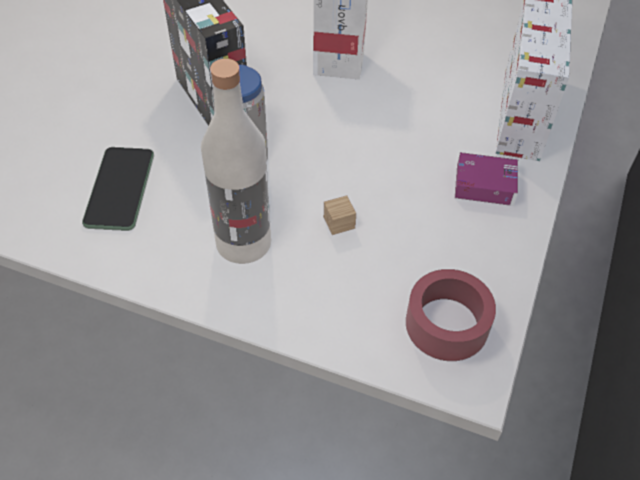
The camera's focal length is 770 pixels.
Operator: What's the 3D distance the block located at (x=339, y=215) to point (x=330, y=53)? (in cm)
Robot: 32.4 cm
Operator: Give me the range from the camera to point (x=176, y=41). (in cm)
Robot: 115.4 cm
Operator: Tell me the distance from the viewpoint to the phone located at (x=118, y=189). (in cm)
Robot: 109.2 cm
